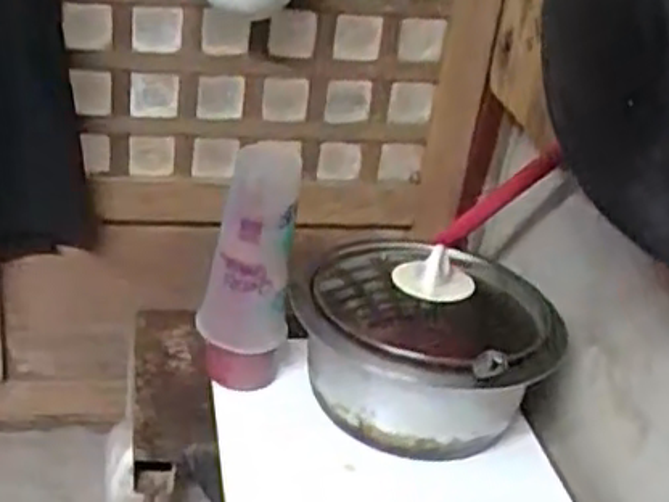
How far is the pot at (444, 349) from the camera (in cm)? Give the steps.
Edge pixels: (308, 348), (567, 348)
Actual size: about 23.7 cm
Apparent size = 567 - 308 = 259 px
Focal length: about 930 px
Distance from the camera = focal length * actual size / apparent size = 930 * 23.7 / 259 = 85.1 cm
